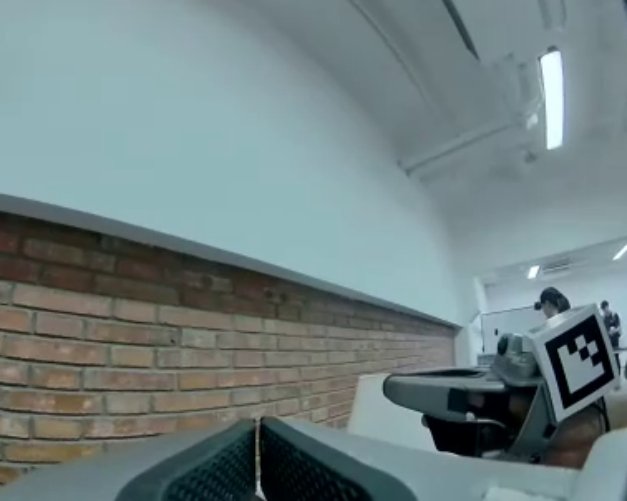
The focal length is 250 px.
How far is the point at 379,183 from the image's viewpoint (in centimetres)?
178.1

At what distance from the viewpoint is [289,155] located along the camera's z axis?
102.0 cm

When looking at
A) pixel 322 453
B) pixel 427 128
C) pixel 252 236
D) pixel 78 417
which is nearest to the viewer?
pixel 322 453

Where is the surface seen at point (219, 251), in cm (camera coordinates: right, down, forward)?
(-24.9, -0.2, 64.3)

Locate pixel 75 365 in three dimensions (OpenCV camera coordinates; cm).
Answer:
(-52.7, 24.7, 36.7)

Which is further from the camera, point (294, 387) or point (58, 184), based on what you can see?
point (294, 387)

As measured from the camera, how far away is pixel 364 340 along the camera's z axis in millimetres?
1309

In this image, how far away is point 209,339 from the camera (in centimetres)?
65.9

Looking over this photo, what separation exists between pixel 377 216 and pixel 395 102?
4.863 feet

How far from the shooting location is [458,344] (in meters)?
3.150

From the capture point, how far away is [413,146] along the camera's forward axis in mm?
2813

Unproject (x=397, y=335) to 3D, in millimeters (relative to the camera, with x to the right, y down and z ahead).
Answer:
(588, 567, 1665)

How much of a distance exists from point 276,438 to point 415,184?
304.4 centimetres

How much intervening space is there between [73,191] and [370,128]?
2204mm

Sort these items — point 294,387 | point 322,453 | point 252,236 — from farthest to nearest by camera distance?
point 294,387 → point 252,236 → point 322,453

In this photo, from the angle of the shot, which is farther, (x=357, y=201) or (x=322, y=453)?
(x=357, y=201)

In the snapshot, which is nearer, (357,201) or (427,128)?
(357,201)

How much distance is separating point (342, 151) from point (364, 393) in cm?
130.0

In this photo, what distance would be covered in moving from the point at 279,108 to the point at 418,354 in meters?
1.963

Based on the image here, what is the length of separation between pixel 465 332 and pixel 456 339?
0.487 feet

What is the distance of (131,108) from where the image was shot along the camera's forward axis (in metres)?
0.536

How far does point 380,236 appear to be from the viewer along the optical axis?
149.9 cm

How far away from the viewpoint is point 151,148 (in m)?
0.552
